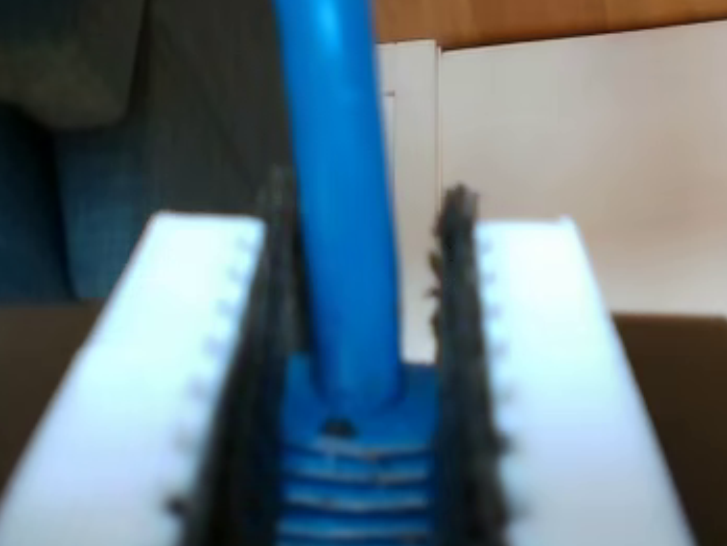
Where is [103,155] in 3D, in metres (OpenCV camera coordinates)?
(-0.220, -0.099, 1.084)

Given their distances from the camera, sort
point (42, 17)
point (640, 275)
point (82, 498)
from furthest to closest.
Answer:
1. point (640, 275)
2. point (42, 17)
3. point (82, 498)

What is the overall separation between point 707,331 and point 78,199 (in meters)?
1.03

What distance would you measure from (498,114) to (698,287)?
44.6cm

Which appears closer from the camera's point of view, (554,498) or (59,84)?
(554,498)

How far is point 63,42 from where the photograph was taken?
971mm

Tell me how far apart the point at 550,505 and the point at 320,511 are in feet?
0.11

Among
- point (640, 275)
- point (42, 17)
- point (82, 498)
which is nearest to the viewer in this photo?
point (82, 498)

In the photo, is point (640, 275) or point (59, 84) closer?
point (59, 84)

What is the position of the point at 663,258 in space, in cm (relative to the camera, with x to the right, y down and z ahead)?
(48.3, -2.4, 204.2)

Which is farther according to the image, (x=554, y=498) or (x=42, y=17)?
(x=42, y=17)

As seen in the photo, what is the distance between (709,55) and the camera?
2.19 metres

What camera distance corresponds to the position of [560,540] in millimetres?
71

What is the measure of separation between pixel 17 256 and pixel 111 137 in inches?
5.11

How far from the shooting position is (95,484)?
75 mm

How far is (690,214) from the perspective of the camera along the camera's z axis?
207.4cm

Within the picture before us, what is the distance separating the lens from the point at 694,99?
2165 mm

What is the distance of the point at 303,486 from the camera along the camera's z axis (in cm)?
10.5

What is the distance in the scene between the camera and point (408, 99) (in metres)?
2.15

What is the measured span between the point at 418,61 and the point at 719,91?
0.52 meters

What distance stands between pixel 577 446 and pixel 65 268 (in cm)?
105.2

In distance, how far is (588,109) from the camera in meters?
2.16

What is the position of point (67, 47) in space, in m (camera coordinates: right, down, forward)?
(-0.224, -0.172, 0.974)
